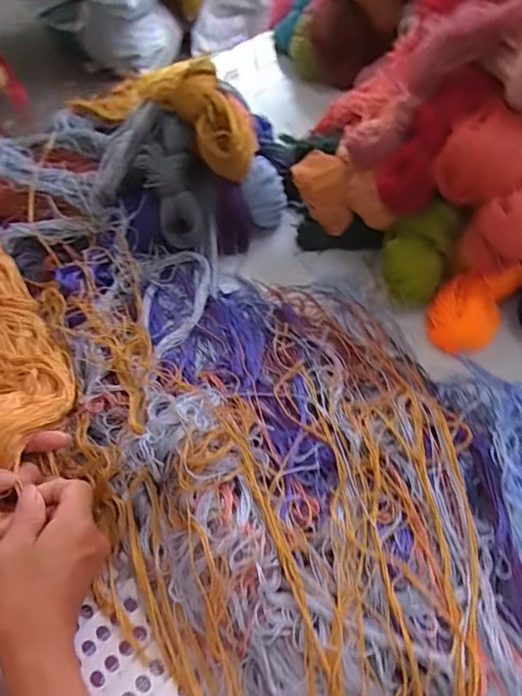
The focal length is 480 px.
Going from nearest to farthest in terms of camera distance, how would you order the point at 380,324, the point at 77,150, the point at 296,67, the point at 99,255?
the point at 380,324 → the point at 99,255 → the point at 77,150 → the point at 296,67

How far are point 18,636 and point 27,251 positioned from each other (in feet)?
1.510

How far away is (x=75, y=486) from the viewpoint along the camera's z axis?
36.3cm

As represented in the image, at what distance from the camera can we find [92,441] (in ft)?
1.442

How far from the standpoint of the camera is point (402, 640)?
11.33 inches

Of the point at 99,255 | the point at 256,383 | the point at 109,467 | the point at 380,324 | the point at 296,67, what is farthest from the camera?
the point at 296,67

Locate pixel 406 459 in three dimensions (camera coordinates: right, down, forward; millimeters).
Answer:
(120, 93, 373)

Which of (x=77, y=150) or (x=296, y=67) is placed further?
(x=296, y=67)

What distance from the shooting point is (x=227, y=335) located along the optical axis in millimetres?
496

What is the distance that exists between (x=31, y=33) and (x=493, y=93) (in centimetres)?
239.6

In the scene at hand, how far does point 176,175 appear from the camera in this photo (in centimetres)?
54.3

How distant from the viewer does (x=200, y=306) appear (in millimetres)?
528

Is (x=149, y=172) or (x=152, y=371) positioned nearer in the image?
(x=152, y=371)

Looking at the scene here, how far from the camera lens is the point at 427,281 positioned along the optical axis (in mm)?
475

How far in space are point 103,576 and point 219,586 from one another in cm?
10.5

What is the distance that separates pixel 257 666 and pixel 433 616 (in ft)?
0.424

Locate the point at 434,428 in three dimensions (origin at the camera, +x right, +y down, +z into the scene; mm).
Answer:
(147, 68, 387)

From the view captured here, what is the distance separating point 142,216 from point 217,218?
0.267 feet

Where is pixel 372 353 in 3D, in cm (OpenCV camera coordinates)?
(11.0, 0.8, 46.7)

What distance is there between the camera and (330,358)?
460 mm

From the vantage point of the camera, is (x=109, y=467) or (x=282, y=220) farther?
(x=282, y=220)

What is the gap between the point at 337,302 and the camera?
52.3 cm

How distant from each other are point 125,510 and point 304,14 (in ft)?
2.502
